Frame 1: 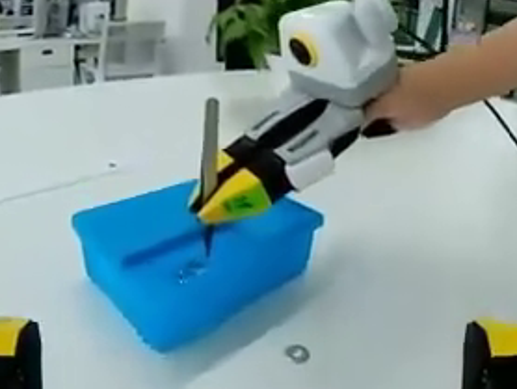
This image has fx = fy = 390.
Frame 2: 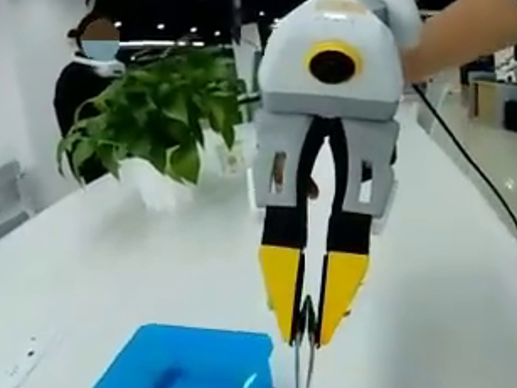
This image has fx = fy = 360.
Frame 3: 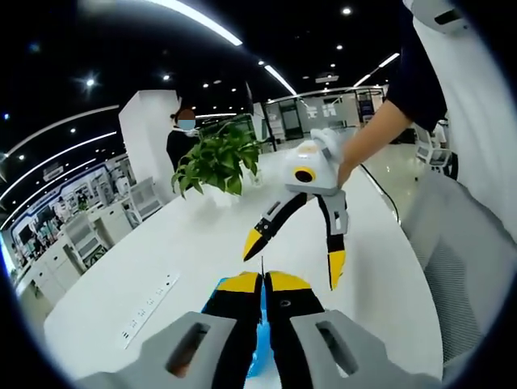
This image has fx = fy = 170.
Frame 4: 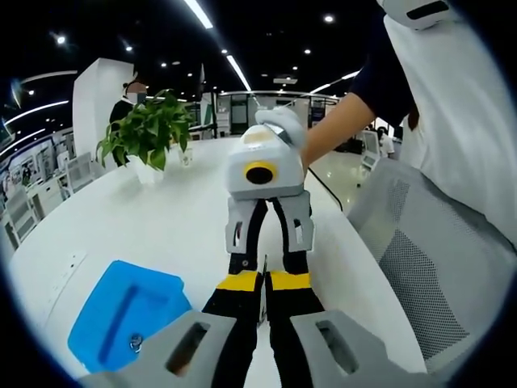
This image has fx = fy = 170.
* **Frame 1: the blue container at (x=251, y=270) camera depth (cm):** 27
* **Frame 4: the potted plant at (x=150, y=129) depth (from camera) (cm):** 41
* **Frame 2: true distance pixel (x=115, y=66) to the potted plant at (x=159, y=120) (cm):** 103
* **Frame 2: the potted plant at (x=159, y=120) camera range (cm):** 63
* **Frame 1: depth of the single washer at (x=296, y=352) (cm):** 25
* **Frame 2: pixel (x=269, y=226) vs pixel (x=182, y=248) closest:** pixel (x=269, y=226)
